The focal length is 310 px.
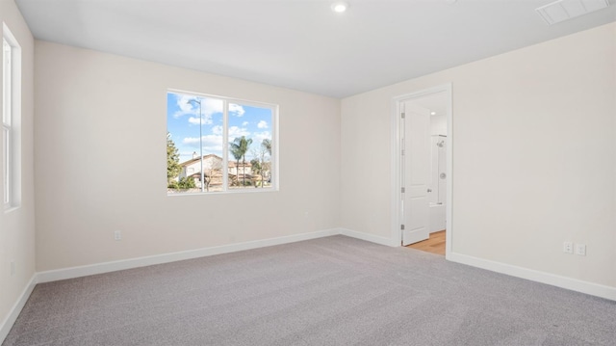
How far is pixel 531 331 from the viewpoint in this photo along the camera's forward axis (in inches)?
90.1

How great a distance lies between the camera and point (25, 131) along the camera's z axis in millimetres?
2855

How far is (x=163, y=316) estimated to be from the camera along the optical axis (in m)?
2.50

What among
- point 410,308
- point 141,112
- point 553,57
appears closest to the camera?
point 410,308

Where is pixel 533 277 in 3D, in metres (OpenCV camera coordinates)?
(2.42, 1.11, 3.31)

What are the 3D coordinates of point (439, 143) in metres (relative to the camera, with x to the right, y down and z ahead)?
(2.89, -0.66, 6.81)

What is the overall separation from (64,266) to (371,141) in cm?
442

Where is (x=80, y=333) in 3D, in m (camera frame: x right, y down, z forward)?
(-1.64, 1.16, 2.22)

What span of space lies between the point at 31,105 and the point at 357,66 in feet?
11.7

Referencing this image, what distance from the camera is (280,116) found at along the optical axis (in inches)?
198

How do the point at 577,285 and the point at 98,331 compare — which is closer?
the point at 98,331

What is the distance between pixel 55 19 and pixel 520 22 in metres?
4.20

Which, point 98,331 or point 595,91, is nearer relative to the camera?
point 98,331

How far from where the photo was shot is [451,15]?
2.68 metres

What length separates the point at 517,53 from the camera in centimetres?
343

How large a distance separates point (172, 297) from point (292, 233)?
250cm

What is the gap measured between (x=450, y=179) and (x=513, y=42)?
1678 millimetres

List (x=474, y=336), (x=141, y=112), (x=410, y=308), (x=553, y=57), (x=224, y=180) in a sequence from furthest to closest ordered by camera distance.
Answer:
1. (x=224, y=180)
2. (x=141, y=112)
3. (x=553, y=57)
4. (x=410, y=308)
5. (x=474, y=336)

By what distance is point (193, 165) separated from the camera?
4305 millimetres

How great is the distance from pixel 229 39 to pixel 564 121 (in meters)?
3.50

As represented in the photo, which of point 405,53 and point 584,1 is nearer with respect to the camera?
point 584,1

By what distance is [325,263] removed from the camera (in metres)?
3.94

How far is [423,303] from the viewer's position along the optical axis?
276 cm
